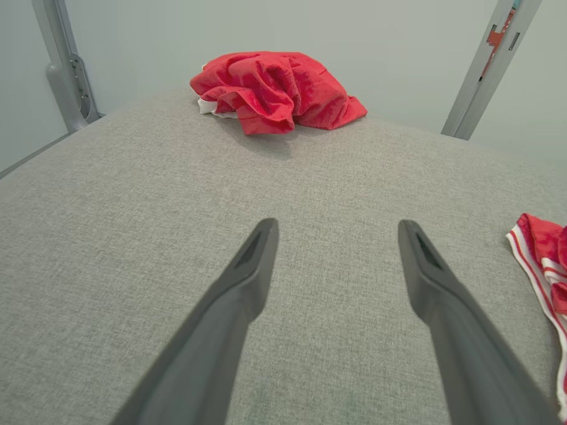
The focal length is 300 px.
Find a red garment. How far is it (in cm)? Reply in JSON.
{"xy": [277, 87], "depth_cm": 29.7}
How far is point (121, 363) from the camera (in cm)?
15.7
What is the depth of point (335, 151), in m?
0.334
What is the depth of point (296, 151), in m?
0.321
